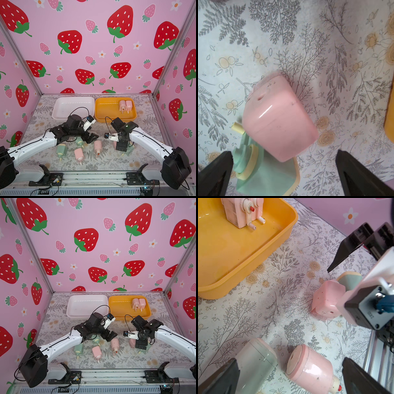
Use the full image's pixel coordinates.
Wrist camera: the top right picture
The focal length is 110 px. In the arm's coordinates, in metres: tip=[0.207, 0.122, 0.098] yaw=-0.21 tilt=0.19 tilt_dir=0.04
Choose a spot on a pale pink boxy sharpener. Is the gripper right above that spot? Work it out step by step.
Pale pink boxy sharpener: pixel (278, 118)
Spot straight below the gripper: (281, 146)
Gap right in the picture ≈ -0.003 m
Gap up in the picture ≈ 0.030 m
Picture right, in the arm's axes = (cos(yaw), sin(yaw)) = (cos(-0.21), sin(-0.21)) = (0.978, -0.208)
Picture up, in the arm's axes = (-sin(yaw), cos(yaw)) = (0.208, 0.978)
Move = gap right × picture right + gap up × picture up = -0.003 × (0.978, -0.208) + 0.030 × (0.208, 0.978) = (0.003, 0.030) m
Target = tip + move = (0.207, 0.122) + (0.003, 0.030) = (0.210, 0.152) m
Distance to move = √(0.003² + 0.030²) = 0.030 m
Lined up (within 0.02 m)? 0.030 ≥ 0.02, so no
